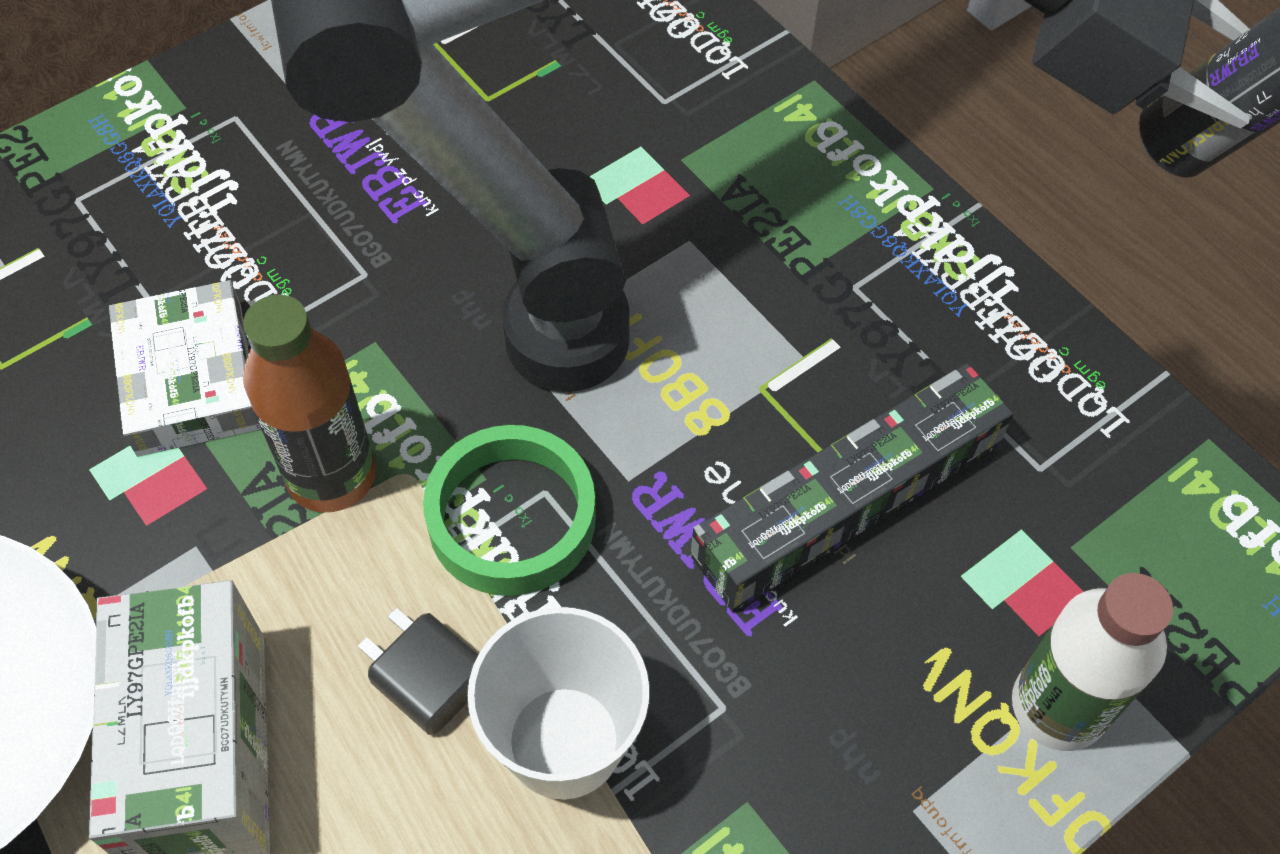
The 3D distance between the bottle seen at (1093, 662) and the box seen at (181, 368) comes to 519 mm.
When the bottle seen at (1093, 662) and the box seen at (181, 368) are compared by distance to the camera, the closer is the bottle.
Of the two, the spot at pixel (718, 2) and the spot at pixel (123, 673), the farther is the spot at pixel (718, 2).
